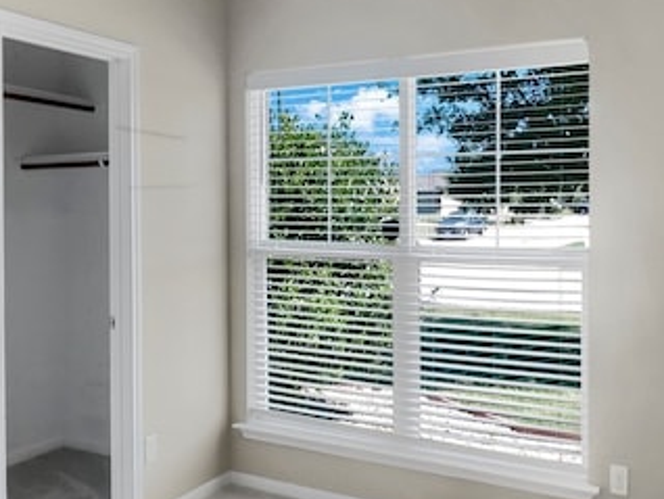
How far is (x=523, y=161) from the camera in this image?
8.90ft

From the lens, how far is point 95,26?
2.88 m

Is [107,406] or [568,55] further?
[107,406]

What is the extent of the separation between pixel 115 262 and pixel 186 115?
75 cm

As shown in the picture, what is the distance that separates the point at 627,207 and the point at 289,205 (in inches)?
64.4

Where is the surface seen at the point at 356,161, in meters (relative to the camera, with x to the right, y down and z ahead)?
(0.12, -0.41, 3.19)

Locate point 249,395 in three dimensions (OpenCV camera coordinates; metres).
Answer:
(-0.40, 0.74, 3.55)

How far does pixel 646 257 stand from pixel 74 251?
3.23m

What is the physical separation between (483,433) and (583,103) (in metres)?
1.44

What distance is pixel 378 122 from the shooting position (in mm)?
3113

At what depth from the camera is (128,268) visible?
122 inches

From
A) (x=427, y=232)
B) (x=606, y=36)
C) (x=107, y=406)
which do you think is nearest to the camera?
(x=606, y=36)

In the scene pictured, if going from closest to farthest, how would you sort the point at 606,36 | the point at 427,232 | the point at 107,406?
the point at 606,36, the point at 427,232, the point at 107,406

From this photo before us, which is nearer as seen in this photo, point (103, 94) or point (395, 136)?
point (395, 136)

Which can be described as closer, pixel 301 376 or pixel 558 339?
pixel 558 339

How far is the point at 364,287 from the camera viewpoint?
3.19 m

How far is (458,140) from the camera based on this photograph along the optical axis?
2890mm

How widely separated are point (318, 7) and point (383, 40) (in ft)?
1.31

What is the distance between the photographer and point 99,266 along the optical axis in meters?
4.15

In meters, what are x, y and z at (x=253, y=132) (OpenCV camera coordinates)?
(-0.37, -0.58, 3.50)

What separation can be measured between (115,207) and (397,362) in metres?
1.40

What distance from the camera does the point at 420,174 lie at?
3008 mm

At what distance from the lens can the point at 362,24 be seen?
3.09 m
